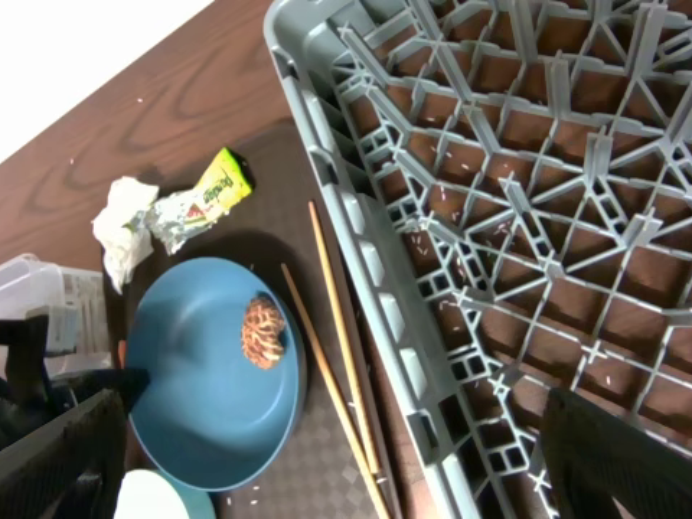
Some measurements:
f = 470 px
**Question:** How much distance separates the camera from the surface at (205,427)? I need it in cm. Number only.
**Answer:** 44.0

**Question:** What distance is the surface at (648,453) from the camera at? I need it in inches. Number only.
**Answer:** 2.9

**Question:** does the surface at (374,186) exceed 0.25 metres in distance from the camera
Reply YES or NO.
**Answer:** YES

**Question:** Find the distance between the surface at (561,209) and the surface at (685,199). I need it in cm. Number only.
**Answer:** 7.3

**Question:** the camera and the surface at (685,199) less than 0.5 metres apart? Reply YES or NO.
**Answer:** YES

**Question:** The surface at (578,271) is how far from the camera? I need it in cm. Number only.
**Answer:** 33.0

